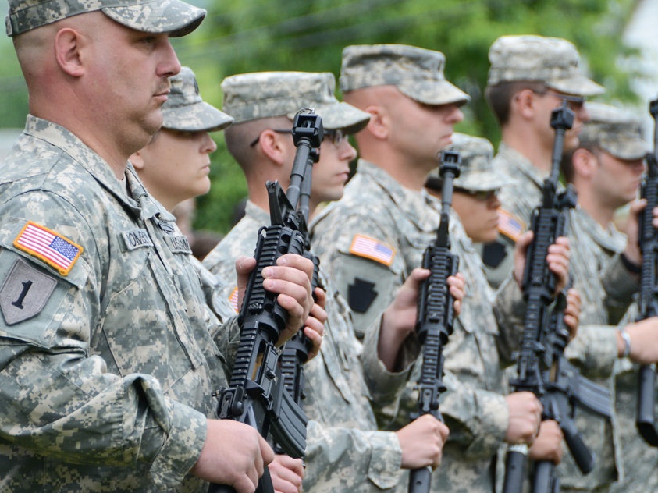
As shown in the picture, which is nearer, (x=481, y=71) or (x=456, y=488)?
(x=456, y=488)

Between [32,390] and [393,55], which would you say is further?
[393,55]

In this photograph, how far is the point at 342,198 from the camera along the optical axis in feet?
32.8

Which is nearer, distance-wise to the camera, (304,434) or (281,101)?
(304,434)

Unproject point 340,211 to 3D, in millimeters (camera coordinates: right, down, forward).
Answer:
(52, -159, 9773)

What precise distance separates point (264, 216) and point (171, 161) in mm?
560

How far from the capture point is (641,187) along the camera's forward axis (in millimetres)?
13160

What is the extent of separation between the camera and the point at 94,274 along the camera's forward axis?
5132mm

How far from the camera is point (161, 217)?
6.15 meters

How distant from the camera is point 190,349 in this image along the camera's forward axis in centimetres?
565

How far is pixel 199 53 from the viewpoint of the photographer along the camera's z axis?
1794 inches

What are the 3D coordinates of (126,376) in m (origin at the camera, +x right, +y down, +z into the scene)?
(-0.47, 0.30, 5.02)

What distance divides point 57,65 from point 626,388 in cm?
845

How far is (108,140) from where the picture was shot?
5.72 meters

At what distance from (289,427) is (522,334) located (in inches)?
177

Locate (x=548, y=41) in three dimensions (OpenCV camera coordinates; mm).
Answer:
(1367, -1277, 13628)

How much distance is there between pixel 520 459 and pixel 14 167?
5024mm

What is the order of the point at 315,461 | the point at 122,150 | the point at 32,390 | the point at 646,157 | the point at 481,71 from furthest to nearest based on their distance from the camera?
the point at 481,71
the point at 646,157
the point at 315,461
the point at 122,150
the point at 32,390

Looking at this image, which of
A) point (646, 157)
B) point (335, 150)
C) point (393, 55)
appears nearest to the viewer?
point (335, 150)

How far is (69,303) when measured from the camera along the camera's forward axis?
490 centimetres

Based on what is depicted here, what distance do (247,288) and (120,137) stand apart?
522 millimetres

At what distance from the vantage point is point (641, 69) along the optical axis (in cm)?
4632

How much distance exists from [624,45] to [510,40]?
30.0 meters
